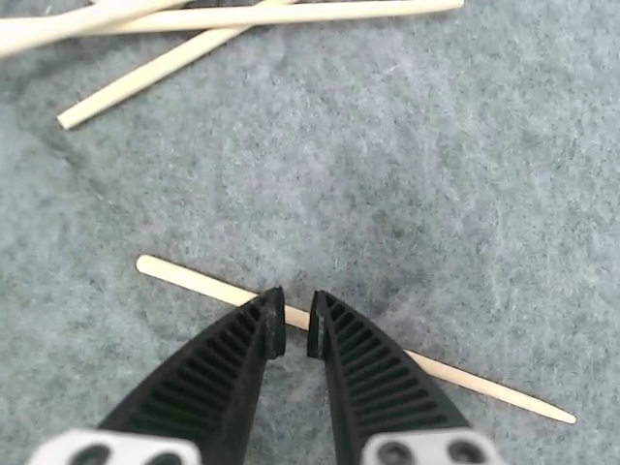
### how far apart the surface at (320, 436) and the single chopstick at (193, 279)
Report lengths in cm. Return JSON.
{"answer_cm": 6.8}

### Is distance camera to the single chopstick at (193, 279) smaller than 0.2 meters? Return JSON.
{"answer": true}

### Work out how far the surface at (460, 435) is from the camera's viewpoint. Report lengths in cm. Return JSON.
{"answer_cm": 7.4}

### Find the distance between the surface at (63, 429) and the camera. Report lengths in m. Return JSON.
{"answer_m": 0.121}

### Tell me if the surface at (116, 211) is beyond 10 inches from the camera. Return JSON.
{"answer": false}

